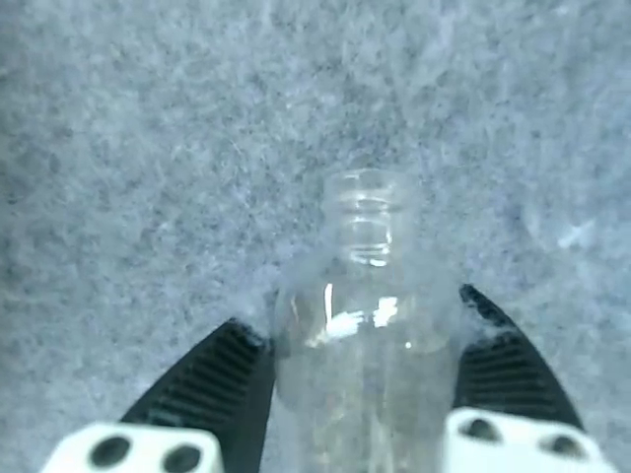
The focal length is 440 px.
Which is the more distant of pixel (x=48, y=65) and pixel (x=220, y=321)?
Pixel (x=220, y=321)
What's the z-distance of pixel (x=71, y=216) from the camera (cm)?
11.8 cm
Is pixel (x=539, y=347) at less than 30 cm from the camera?
Yes
What distance is pixel (x=27, y=175) from the camera at (cm)?
11.5 cm
I need to know if pixel (x=33, y=138) is closer than 20 cm to the camera.
Yes
Please compute the straight-line distance between pixel (x=27, y=175) and pixel (x=48, y=65). (Unit: cm)
2.9 cm
Pixel (x=33, y=138) is how far from pixel (x=71, y=216) (cm)?
2.1 cm
What is the depth value of pixel (x=371, y=119) (cm)?
10.3 cm
